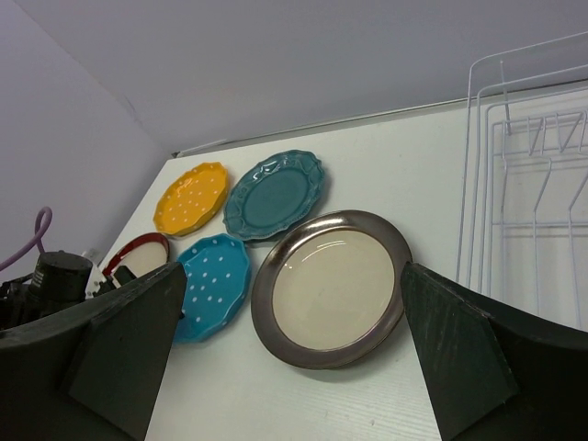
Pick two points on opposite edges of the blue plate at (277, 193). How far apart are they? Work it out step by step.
Physical size: about 20.2 cm
Edge pixels: (226, 227), (320, 163)
Size in the image = sqrt((320 - 226)^2 + (227 - 163)^2) = 114 px
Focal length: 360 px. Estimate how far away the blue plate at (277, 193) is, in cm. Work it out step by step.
Depth = focal length * physical size / size in the image = 360 * 20.2 / 114 = 63.8 cm
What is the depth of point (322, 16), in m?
0.56
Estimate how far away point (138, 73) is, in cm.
79.7
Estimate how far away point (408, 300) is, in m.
0.14
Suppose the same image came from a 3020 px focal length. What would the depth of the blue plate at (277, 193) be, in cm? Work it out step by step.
Depth = focal length * physical size / size in the image = 3020 * 20.2 / 114 = 535.1 cm
